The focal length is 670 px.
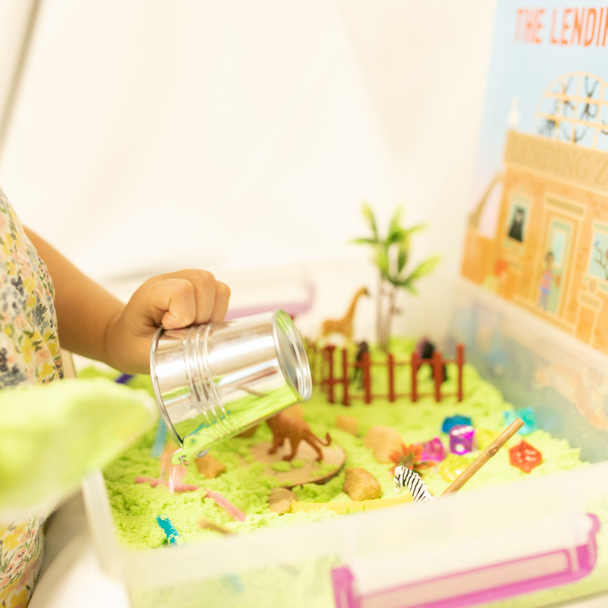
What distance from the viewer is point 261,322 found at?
47cm

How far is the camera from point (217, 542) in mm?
364

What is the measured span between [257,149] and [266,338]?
530mm

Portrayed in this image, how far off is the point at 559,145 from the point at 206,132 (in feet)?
1.48

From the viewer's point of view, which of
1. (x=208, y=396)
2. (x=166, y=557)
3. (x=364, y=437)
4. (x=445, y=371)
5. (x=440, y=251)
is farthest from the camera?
(x=440, y=251)

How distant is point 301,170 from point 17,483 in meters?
0.75

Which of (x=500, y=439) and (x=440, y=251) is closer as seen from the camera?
(x=500, y=439)

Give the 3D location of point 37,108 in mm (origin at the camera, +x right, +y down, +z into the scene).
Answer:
(-332, -244, 834)

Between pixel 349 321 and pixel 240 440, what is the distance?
0.84 ft

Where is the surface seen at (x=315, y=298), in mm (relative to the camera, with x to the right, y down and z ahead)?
(16, -8, 929)

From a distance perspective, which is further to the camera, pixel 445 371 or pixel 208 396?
pixel 445 371

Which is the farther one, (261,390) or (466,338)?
(466,338)

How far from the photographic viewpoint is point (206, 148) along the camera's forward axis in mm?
911

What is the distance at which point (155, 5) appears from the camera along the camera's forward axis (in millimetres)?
781

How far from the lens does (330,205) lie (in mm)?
1023

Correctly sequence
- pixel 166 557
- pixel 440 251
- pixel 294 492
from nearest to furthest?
pixel 166 557
pixel 294 492
pixel 440 251

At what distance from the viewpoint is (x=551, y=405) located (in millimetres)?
697

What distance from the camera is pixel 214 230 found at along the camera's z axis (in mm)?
979

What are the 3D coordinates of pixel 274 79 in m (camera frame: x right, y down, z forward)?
(-0.04, -0.29, 0.88)

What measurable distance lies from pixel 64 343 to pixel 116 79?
1.27ft

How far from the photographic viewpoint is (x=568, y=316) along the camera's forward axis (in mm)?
685

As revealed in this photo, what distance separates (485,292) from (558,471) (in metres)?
0.29

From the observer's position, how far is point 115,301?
1.98ft
